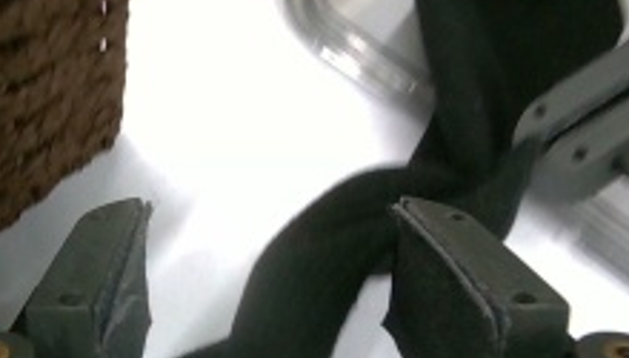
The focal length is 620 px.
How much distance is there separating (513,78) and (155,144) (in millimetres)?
101

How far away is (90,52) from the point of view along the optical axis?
0.438 ft

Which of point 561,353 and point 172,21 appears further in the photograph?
point 172,21

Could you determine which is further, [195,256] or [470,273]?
[195,256]

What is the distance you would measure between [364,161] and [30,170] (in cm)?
9.7

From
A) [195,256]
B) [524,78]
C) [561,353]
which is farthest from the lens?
[524,78]

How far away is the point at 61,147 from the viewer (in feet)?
0.47

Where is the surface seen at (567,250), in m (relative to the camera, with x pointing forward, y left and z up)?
(0.193, -0.072, -0.021)

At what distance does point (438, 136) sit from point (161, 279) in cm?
8.9

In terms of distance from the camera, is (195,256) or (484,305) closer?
(484,305)

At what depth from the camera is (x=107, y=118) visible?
15.5 centimetres

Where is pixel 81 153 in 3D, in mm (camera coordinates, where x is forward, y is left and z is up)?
(153, 60, 7)

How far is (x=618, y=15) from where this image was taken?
7.82 inches

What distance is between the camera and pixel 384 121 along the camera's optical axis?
202 mm

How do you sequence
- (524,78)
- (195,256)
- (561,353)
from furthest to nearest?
1. (524,78)
2. (195,256)
3. (561,353)

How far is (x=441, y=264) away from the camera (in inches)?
3.17

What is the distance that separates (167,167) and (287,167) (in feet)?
0.12

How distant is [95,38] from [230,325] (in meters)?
0.07

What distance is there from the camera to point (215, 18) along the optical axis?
0.21m

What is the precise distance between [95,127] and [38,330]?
0.10 m

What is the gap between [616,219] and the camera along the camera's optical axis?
0.20 metres

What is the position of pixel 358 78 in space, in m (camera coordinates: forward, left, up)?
(0.207, -0.013, 0.032)

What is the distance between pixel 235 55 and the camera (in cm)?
20.0
